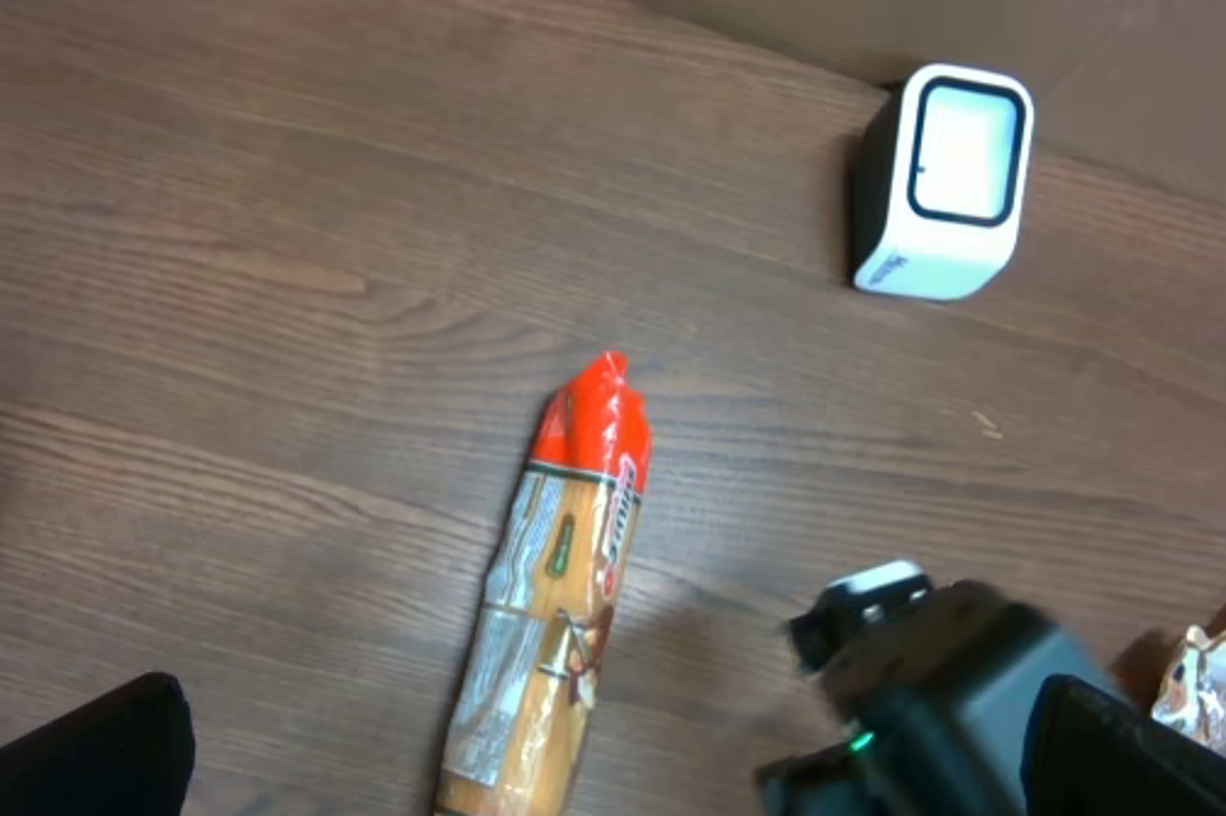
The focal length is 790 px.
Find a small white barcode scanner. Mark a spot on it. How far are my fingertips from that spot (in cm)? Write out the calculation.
Where the fingertips would meet: pixel (588, 721), depth ≈ 9.5 cm
Small white barcode scanner: pixel (946, 137), depth ≈ 47.4 cm
Forward = object depth - fingertip depth = 47.4 - 9.5 = 37.9 cm
Right of the fingertips ≈ 21.2 cm
Down from the fingertips ≈ -21.7 cm
Total distance = sqrt(forward^2 + right^2 + down^2) = sqrt(37.9^2 + 21.2^2 + (-21.7)^2) = 48.5 cm
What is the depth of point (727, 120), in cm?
54.0
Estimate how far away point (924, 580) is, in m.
0.303
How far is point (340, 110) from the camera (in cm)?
48.8
